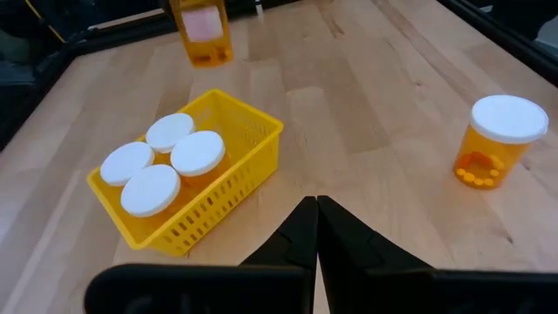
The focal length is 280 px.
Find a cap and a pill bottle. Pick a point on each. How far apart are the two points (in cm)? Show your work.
Cap: at (150, 192), depth ~ 20.3 cm
Pill bottle: at (508, 123), depth ~ 18.9 cm
Offset across the image ~ 25.3 cm
Depth offset = 20.3 - 18.9 = 1.4 cm
Distance = sqrt(offset across the image**2 + depth offset**2) = sqrt(25.3**2 + 1.4**2) = 25.3 cm
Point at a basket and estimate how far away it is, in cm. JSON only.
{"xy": [248, 129], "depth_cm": 29.0}
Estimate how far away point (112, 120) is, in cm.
40.8
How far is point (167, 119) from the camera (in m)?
0.26
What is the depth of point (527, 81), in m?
0.30
